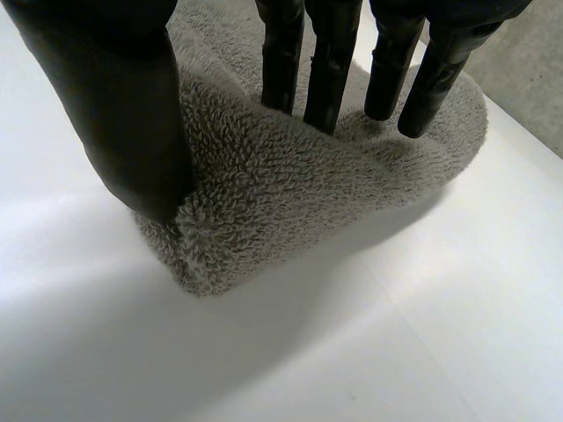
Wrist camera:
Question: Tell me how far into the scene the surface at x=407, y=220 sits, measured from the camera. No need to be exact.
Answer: 13 inches

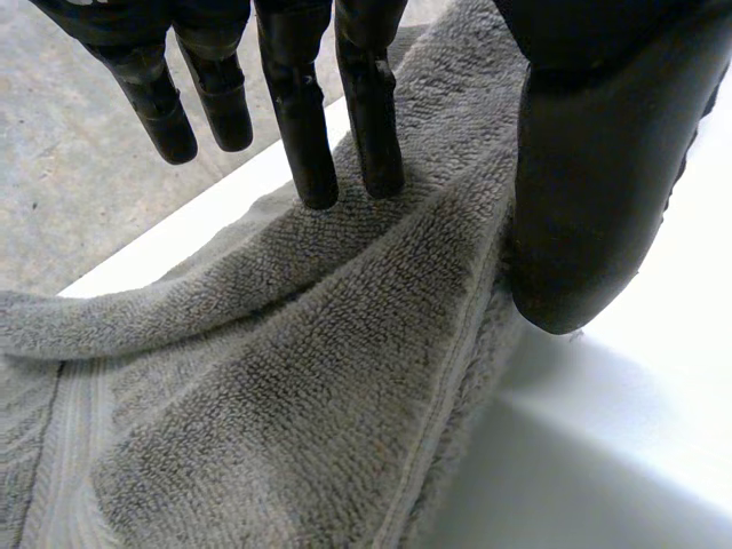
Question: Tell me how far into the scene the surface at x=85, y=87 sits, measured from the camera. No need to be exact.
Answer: 22 inches

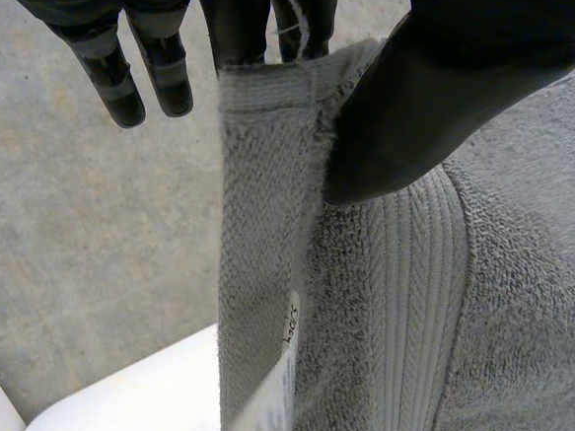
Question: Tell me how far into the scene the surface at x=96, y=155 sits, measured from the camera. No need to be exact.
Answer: 24 inches

